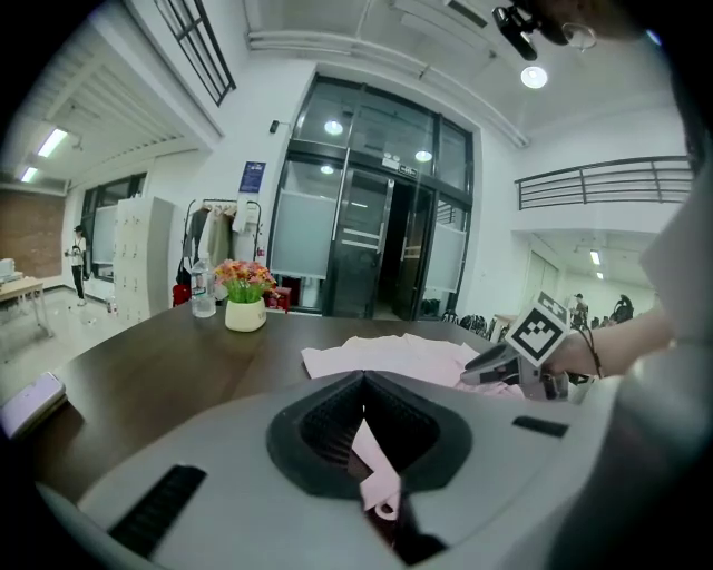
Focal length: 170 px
garment visible?
Yes
Along the viewing direction, how far away is the spot at pixel (x=437, y=194)?
About 2.64 m
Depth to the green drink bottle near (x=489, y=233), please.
Green drink bottle not found
If you stretched a string from the spot at pixel (x=322, y=197) straight to the spot at pixel (x=423, y=218), how long would it be?
About 1.80 m
